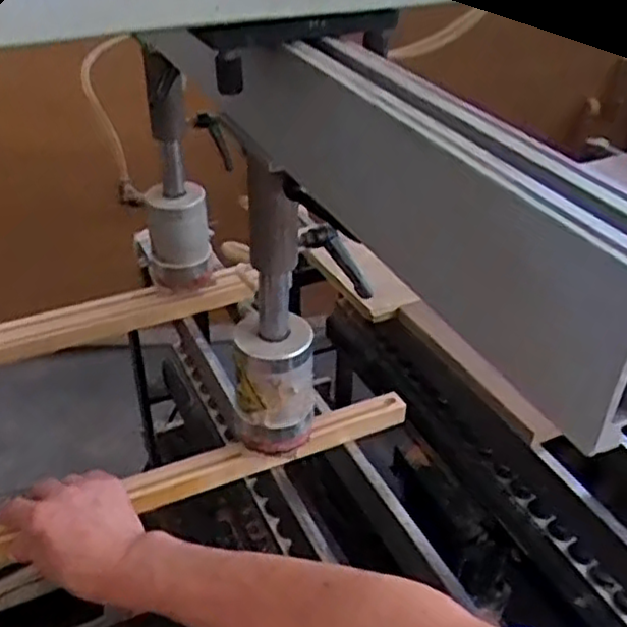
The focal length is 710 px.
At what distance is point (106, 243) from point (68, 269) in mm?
206

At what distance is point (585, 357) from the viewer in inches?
9.51

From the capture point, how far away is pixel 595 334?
23.4 centimetres

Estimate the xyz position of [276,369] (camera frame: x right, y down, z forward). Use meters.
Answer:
(-0.032, 0.048, 0.602)

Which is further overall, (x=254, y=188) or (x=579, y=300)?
(x=254, y=188)

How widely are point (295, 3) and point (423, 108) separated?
0.12 meters

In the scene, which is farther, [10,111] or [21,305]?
[21,305]

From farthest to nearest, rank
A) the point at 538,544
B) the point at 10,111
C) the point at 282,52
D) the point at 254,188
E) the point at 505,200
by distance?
the point at 10,111 > the point at 538,544 > the point at 254,188 > the point at 282,52 > the point at 505,200

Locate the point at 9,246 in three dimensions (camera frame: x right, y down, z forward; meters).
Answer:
(-0.935, -0.205, 2.163)

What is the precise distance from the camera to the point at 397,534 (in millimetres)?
652

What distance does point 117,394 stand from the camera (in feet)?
7.67

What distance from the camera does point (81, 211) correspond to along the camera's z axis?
6.435 feet

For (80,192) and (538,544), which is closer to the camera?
(538,544)

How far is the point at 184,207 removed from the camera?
836 millimetres

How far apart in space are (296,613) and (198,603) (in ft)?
0.29

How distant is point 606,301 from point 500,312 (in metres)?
0.06

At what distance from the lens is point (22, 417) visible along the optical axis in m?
2.25

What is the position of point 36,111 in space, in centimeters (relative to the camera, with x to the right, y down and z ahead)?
(-72.8, -53.0, 184.7)

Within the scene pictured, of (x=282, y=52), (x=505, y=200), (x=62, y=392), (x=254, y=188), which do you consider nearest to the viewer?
(x=505, y=200)

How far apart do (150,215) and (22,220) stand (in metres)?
1.46

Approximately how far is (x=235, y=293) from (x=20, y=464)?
174.8 cm

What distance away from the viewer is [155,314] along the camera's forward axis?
87.4cm

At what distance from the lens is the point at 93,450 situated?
238.8 centimetres
